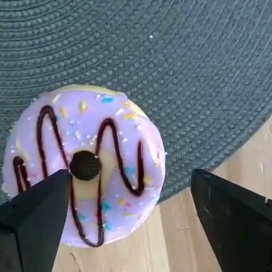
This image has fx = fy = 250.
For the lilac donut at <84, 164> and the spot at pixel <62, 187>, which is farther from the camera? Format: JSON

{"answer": "lilac donut at <84, 164>"}

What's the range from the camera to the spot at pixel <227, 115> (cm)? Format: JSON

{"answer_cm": 15.9}

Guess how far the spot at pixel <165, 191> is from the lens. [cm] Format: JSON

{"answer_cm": 16.1}

